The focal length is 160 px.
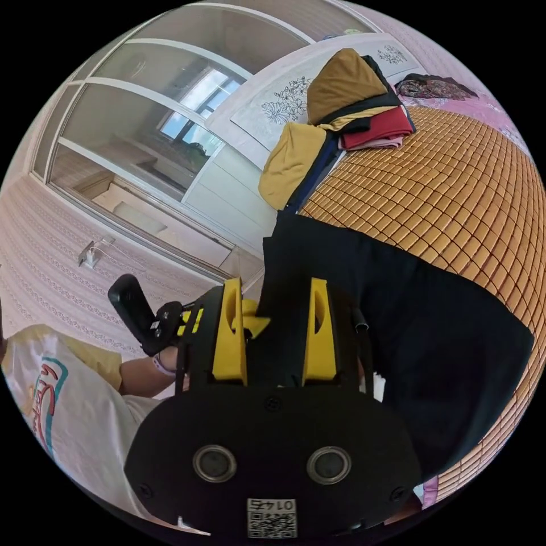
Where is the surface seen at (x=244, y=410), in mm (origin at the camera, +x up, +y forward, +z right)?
(-43, 41, -10)

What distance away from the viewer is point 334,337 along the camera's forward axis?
0.237 feet

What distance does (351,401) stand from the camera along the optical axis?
0.042 metres

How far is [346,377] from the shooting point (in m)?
0.056

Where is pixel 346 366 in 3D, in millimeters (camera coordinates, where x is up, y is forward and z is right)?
(-38, 60, 32)

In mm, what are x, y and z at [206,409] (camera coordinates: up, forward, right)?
(-44, 41, -23)

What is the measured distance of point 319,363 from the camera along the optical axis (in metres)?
0.062

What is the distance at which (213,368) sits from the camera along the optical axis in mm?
60

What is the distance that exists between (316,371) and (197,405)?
48mm

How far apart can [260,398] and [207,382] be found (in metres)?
0.024

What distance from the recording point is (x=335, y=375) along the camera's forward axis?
58 mm

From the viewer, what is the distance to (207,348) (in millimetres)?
67

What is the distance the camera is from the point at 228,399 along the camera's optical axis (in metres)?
0.044

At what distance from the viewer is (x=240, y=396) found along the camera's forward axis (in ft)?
0.149
